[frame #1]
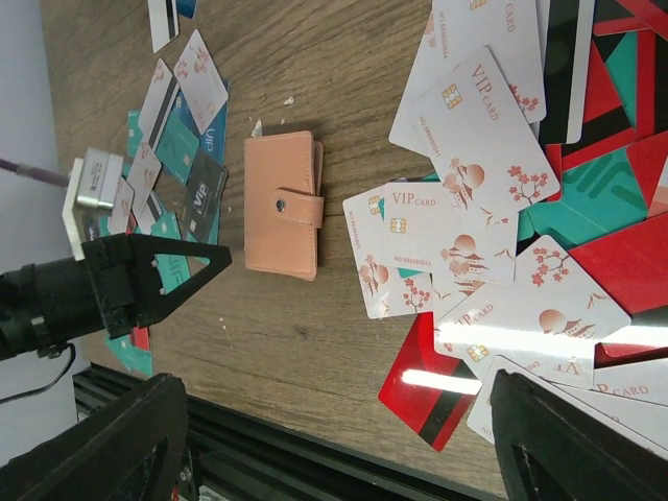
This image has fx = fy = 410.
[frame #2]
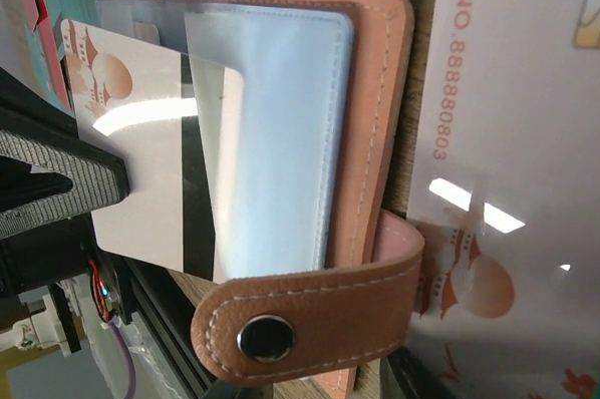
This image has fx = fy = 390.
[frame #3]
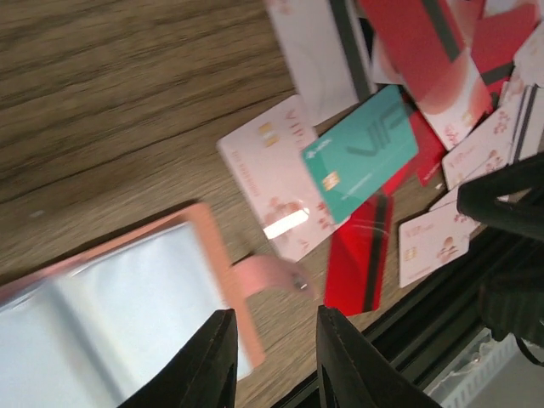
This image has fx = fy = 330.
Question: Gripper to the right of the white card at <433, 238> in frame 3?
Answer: nope

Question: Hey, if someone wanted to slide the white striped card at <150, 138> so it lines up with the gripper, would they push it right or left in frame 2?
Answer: right

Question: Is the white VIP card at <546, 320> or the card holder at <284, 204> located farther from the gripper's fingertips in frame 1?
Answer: card holder

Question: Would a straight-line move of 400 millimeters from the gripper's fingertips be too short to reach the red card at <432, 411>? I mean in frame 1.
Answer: nope

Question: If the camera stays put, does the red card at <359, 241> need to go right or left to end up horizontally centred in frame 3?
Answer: left

